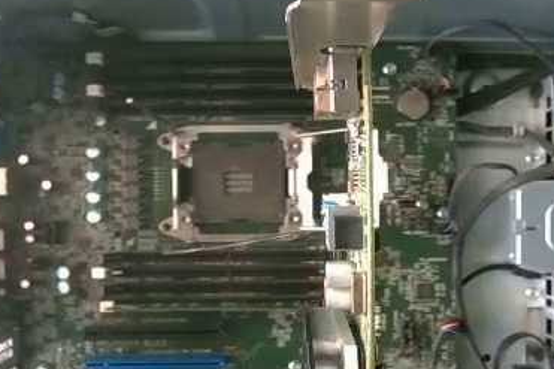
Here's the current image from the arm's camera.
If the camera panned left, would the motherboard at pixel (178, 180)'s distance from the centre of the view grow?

no

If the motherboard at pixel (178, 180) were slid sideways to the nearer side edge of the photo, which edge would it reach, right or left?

left

